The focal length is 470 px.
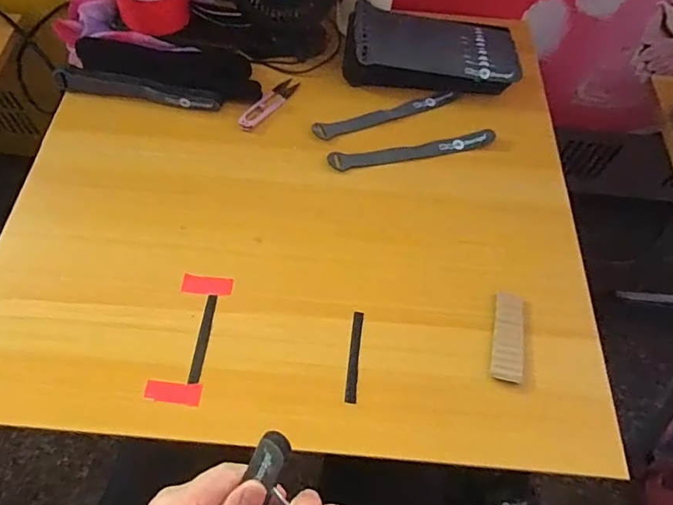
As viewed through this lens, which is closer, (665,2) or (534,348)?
(534,348)

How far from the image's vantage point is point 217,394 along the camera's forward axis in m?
0.41

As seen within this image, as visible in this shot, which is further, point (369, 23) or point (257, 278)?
point (369, 23)

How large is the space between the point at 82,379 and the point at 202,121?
30.8 centimetres

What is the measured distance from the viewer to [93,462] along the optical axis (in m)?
0.87

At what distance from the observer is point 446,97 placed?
1.967ft

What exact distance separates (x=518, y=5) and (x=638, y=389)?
0.84 metres

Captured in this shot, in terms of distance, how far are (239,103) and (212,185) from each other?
123 millimetres

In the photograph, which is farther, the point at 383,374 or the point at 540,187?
the point at 540,187

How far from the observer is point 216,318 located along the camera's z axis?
1.450 feet

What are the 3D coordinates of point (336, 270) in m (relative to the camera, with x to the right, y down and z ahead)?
(-0.001, 0.018, 0.481)

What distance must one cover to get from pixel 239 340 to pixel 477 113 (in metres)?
0.39

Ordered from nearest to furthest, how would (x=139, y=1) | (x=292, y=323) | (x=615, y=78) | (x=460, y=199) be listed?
(x=292, y=323), (x=460, y=199), (x=139, y=1), (x=615, y=78)

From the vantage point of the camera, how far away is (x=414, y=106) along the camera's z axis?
0.59 metres

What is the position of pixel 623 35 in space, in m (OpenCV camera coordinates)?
(0.416, -0.315, 0.708)

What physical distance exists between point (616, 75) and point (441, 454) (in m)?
0.68

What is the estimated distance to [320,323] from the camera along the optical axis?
1.479 feet

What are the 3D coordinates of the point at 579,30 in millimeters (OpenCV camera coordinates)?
(362, -331, 726)

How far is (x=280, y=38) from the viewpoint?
616mm

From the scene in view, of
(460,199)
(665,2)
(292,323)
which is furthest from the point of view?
(665,2)

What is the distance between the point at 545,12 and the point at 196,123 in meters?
0.51

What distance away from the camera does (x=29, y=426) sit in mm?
392

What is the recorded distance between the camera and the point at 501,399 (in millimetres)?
420
